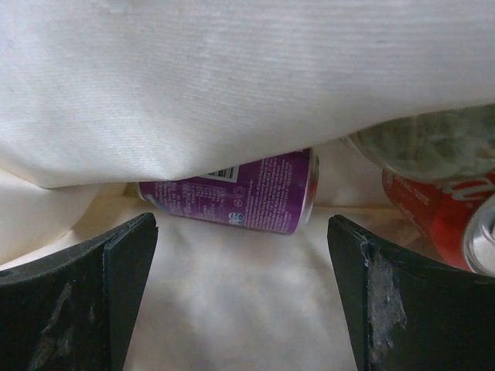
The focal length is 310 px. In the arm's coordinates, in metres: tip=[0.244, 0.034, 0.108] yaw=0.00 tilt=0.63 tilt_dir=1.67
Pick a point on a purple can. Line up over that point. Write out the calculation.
Purple can: at (267, 193)
Going straight down, the gripper lands at: (252, 195)
Gap right in the picture: about 0.009 m
Gap up in the picture: about 0.001 m
Picture right, in the arm's axes = (cos(yaw), sin(yaw)) = (cos(0.00), sin(0.00)) = (1.000, 0.000)
Picture up, in the arm's axes = (-sin(yaw), cos(yaw)) = (0.000, 1.000)
Move = gap right * picture right + gap up * picture up = 0.009 * (1.000, 0.000) + 0.001 * (0.000, 1.000) = (0.009, 0.001) m
Goal = tip + move = (0.244, 0.034) + (0.009, 0.001) = (0.253, 0.035) m
Distance to move = sqrt(0.009^2 + 0.001^2) = 0.009 m
Lined up already (within 0.02 m)? 0.009 < 0.02, so yes
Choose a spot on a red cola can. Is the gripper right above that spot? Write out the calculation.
Red cola can: at (454, 212)
Going straight down, the gripper lands at: (252, 195)
Gap right in the picture: about 0.097 m
Gap up in the picture: about 0.005 m, after correcting for the viewing angle (in raw pixels, the point is below the landing spot)
Picture right, in the arm's axes = (cos(yaw), sin(yaw)) = (cos(0.00), sin(0.00)) = (1.000, 0.000)
Picture up, in the arm's axes = (-sin(yaw), cos(yaw)) = (0.000, 1.000)
Move = gap right * picture right + gap up * picture up = 0.097 * (1.000, 0.000) + 0.005 * (0.000, 1.000) = (0.097, 0.005) m
Goal = tip + move = (0.244, 0.034) + (0.097, 0.005) = (0.341, 0.039) m
Distance to move = sqrt(0.097^2 + 0.005^2) = 0.097 m
Lined up (within 0.02 m)? 0.097 >= 0.02, so no
